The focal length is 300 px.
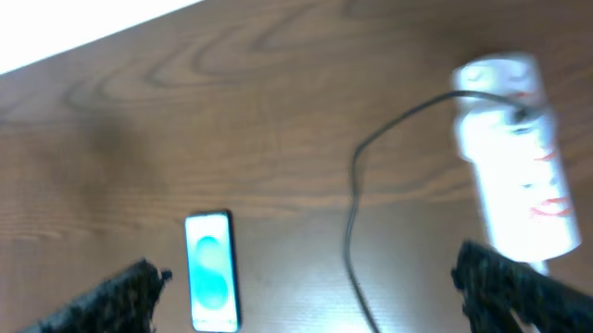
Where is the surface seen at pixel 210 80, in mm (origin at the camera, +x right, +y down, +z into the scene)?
(-127, -129, 460)

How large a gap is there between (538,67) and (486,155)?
0.134 metres

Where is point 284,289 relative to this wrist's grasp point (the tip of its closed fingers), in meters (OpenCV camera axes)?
(-0.011, 0.128, 0.299)

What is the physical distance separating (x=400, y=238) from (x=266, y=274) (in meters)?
0.181

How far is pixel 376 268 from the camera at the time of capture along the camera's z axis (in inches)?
14.15

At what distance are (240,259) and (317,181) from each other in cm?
15.4

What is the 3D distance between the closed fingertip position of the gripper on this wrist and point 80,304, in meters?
0.055

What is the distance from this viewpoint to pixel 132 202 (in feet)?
1.601

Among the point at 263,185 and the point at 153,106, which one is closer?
the point at 263,185

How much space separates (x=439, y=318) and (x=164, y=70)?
52.2 cm

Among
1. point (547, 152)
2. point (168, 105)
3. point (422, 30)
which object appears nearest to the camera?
point (547, 152)

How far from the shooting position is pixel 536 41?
32.7cm

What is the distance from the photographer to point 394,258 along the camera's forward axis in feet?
1.162

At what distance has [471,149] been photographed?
290mm

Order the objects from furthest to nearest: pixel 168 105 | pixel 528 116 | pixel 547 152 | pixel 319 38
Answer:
pixel 168 105 → pixel 319 38 → pixel 547 152 → pixel 528 116

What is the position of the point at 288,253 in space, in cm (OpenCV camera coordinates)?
(-0.7, 11.7, 39.6)

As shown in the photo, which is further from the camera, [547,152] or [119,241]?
[119,241]

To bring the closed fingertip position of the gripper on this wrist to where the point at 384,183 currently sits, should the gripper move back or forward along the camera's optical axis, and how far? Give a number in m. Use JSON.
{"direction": "forward", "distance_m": 0.270}

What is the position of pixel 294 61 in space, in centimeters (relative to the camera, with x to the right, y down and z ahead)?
(0.1, -14.5, 41.8)

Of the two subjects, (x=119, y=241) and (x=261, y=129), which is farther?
(x=119, y=241)

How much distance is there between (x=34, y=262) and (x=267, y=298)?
467 mm

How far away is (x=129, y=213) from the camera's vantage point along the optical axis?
488 mm

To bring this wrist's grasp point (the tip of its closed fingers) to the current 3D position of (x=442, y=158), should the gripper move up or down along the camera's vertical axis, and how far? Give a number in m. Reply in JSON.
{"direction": "up", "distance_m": 0.042}

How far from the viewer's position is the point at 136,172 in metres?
0.491

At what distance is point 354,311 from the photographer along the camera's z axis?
1.192ft

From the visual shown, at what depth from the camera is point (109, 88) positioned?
0.528 meters

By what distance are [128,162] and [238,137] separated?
8.22 inches
